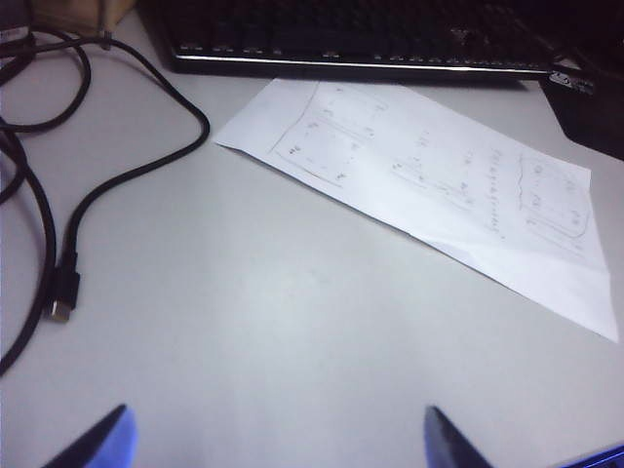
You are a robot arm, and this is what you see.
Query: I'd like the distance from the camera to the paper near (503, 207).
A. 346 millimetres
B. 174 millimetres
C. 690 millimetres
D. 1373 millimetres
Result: A
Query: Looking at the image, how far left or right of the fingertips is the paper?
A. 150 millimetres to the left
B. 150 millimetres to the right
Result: B
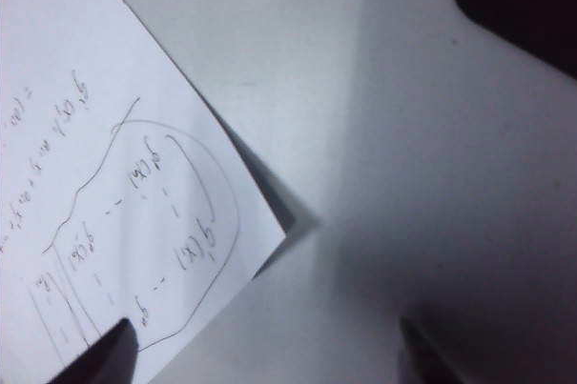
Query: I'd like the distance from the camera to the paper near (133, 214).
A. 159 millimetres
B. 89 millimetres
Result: A
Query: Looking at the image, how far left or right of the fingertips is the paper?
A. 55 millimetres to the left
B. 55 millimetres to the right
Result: A
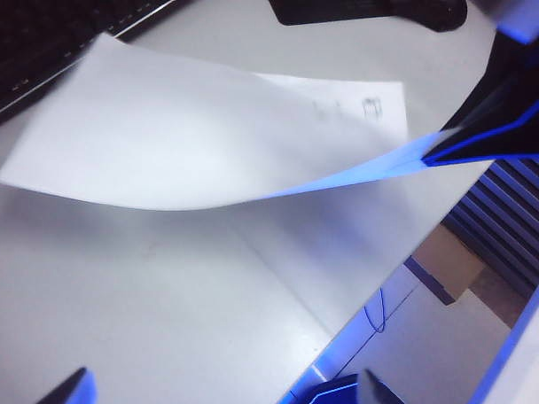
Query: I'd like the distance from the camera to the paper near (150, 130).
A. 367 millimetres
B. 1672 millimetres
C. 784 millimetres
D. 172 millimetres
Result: A
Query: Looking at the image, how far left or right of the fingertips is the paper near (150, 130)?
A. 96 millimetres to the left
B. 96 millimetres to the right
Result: A
